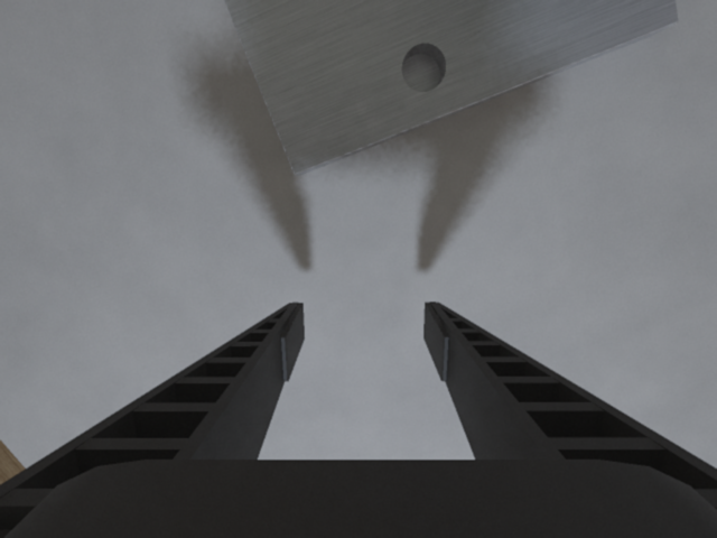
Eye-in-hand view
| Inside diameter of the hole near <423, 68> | 1.8 cm |
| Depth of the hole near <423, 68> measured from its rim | 1.3 cm |
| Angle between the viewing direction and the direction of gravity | 15° |
